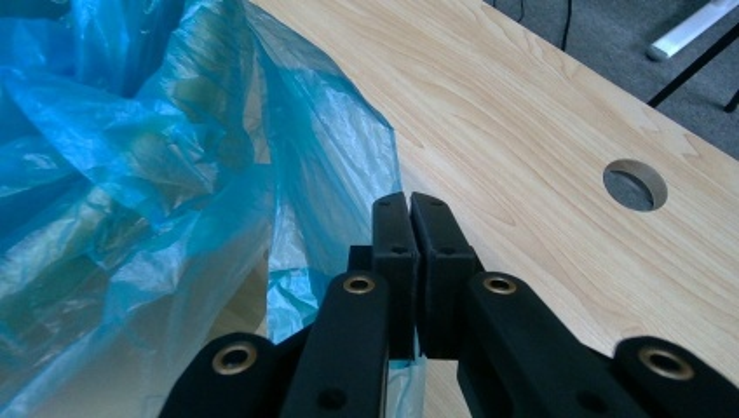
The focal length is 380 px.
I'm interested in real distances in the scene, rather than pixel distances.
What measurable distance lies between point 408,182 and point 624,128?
20.2cm

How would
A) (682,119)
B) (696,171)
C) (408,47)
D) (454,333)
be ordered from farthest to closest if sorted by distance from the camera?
(682,119) > (408,47) > (696,171) > (454,333)

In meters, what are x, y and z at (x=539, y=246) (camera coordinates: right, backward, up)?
(0.128, -0.283, -0.029)

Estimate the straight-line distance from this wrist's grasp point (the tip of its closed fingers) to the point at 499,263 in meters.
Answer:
0.189

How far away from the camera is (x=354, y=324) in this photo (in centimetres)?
6.2

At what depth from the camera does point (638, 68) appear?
3.933 ft

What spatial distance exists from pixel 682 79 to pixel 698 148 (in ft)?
2.434

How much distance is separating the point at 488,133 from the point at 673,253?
0.165 meters

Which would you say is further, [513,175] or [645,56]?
[645,56]

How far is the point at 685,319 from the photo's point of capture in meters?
0.258

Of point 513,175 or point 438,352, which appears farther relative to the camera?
point 513,175

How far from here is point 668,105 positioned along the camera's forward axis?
112.6cm

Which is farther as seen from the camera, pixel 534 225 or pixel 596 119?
pixel 596 119

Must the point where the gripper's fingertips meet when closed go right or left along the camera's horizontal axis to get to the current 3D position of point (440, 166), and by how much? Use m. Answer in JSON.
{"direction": "right", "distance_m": 0.051}

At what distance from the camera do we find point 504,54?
1.235ft

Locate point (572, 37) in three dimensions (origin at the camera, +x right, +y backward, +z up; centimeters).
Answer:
(68.8, -127.0, 57.8)

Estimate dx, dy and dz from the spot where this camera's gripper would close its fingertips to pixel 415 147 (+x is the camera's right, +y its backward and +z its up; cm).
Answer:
(3.1, -21.4, 5.9)

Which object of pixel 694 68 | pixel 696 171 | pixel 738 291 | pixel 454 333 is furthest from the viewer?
pixel 694 68

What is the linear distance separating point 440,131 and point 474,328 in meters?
0.284

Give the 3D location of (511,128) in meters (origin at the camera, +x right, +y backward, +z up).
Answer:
(0.126, -0.334, 0.071)

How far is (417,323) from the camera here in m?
0.083

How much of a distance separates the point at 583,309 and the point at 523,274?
0.044 metres

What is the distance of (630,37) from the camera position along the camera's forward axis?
1.268 m

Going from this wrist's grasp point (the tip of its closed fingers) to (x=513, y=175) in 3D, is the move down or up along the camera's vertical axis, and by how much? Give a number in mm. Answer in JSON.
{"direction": "up", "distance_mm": 34}

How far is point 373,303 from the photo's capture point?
0.219 feet

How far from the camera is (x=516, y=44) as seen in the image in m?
0.383

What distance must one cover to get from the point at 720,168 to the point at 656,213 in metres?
0.079
